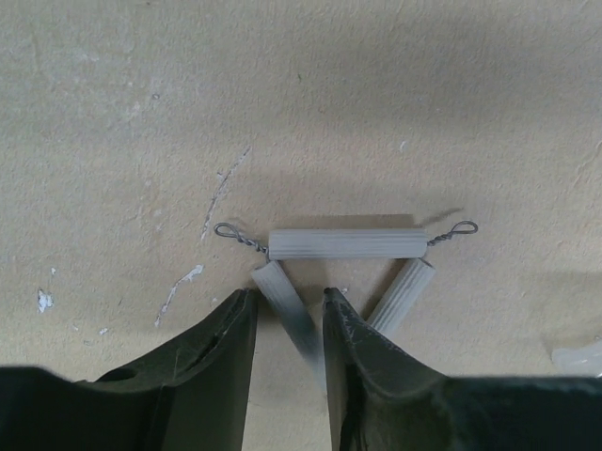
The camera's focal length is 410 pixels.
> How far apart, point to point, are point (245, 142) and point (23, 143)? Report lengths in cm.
Straight line: 7.1 cm.
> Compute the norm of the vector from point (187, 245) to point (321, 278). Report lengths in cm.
Roughly 5.0 cm.
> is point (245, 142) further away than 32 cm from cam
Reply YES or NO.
NO
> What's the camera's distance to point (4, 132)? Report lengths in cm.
Maybe 12.9 cm.
